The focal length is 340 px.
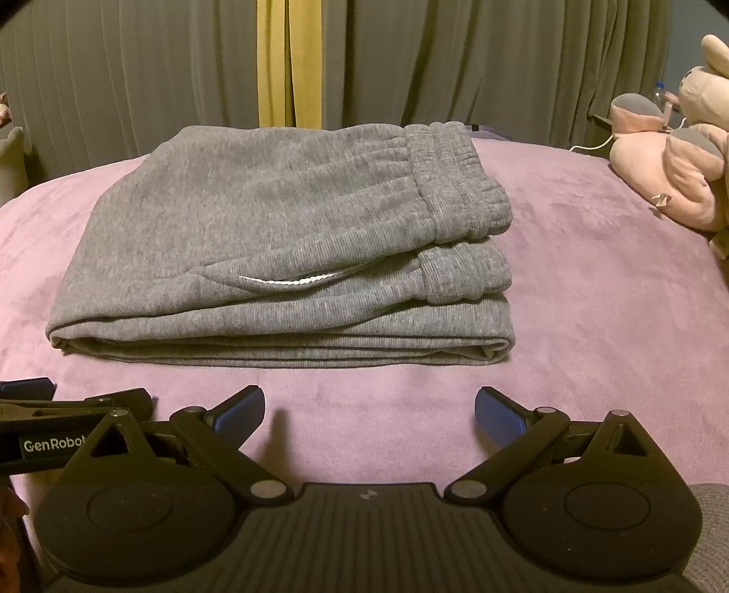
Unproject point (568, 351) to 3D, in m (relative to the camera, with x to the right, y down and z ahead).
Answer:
(0.145, 0.030, 0.211)

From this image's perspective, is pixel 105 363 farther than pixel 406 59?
No

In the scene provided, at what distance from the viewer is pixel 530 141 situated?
3.872ft

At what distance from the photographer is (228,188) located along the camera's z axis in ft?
0.899

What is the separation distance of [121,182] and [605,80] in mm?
1677

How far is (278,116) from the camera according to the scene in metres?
1.033

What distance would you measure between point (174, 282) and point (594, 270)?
0.349 m

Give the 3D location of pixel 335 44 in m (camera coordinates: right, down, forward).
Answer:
(-0.107, -0.878, 0.860)

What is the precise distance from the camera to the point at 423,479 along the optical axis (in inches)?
6.17

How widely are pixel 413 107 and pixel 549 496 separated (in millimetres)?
1322

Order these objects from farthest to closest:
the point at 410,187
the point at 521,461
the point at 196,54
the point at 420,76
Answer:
the point at 420,76
the point at 196,54
the point at 410,187
the point at 521,461

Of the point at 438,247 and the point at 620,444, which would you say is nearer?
the point at 620,444

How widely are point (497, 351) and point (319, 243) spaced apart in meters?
0.130

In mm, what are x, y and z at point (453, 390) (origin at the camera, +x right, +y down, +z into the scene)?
(51, 48, 192)

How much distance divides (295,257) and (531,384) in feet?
0.531

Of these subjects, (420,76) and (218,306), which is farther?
(420,76)

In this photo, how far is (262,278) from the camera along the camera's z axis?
16.9cm

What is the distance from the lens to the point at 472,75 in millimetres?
1006

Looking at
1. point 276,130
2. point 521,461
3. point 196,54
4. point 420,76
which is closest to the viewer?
point 521,461

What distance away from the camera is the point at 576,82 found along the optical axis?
0.965 metres

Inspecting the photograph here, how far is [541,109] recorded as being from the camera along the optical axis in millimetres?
1078

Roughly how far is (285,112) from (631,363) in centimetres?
122.7

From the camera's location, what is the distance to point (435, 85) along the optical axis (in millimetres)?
1036
